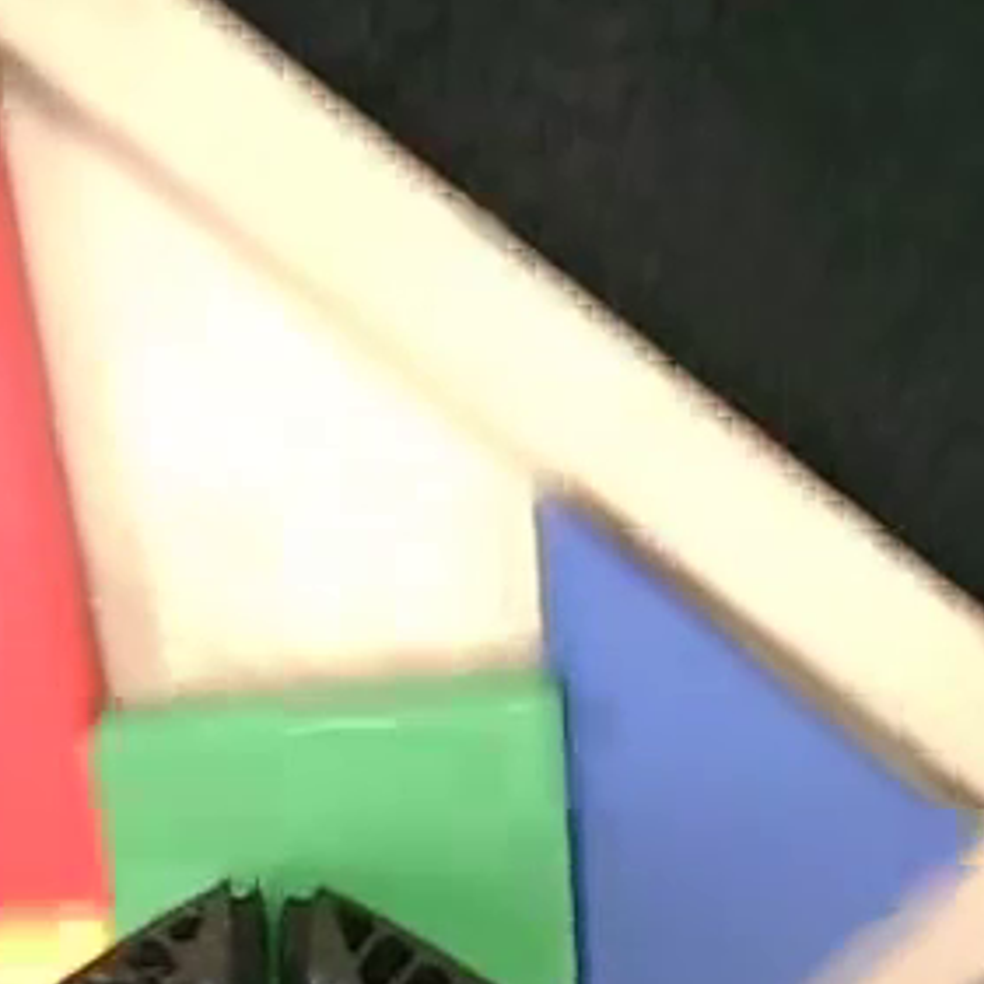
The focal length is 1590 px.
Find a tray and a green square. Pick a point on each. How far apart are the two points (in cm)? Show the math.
Tray: pixel (677, 509), depth ≈ 12.5 cm
Green square: pixel (344, 793), depth ≈ 12.7 cm
Offset in the image plane ≈ 3.5 cm
Depth offset = 12.7 - 12.5 = 0.2 cm
Distance = √(offset in the image plane² + depth offset²) = √(3.5² + 0.2²) = 3.5 cm
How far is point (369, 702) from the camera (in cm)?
12.7
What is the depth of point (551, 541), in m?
0.124
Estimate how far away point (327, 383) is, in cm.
12.4
